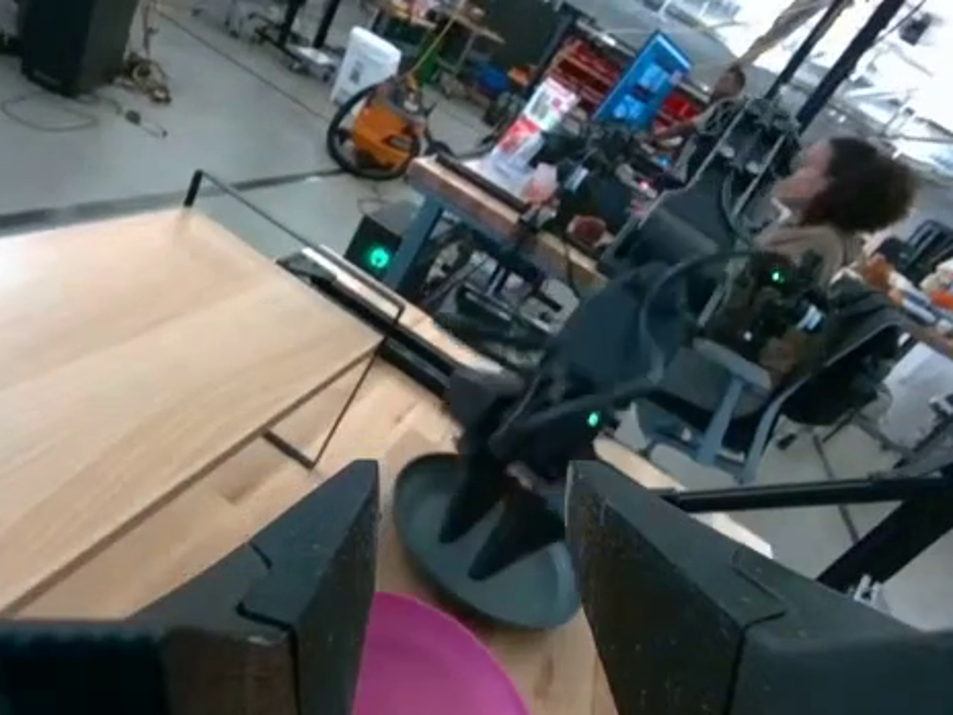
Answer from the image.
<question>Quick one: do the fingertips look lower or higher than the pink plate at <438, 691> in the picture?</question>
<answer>higher</answer>
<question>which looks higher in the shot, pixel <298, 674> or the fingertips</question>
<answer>the fingertips</answer>
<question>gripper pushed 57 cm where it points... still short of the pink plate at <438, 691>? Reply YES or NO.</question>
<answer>NO</answer>
